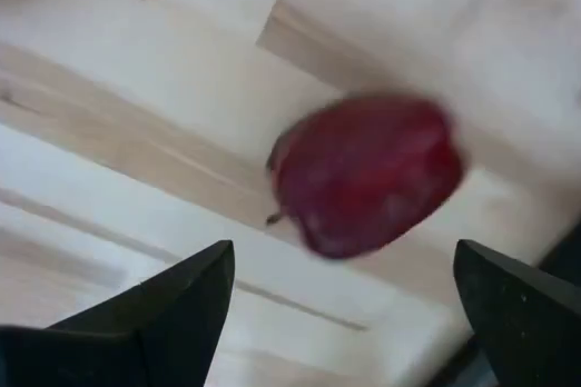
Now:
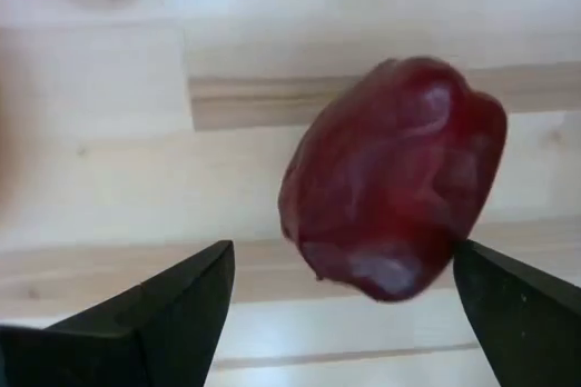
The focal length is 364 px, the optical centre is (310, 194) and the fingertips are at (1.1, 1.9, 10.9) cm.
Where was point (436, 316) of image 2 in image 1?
[336, 287]
